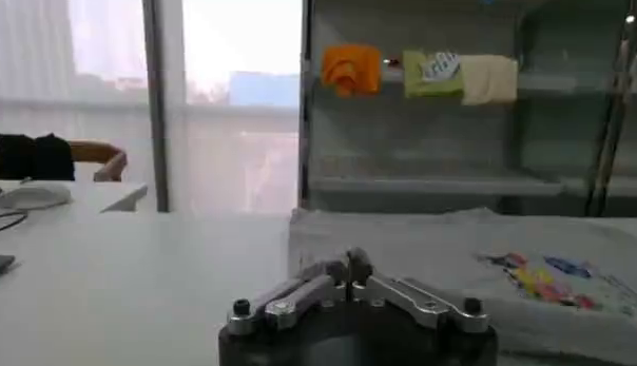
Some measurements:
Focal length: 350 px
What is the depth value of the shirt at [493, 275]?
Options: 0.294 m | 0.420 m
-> 0.420 m
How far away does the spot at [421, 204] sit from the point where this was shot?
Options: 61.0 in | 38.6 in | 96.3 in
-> 61.0 in
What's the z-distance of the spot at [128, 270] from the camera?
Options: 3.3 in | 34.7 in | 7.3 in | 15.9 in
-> 15.9 in
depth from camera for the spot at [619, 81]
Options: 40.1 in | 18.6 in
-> 40.1 in
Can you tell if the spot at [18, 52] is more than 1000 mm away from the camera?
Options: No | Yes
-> Yes
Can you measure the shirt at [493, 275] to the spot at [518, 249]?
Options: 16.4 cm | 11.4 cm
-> 11.4 cm
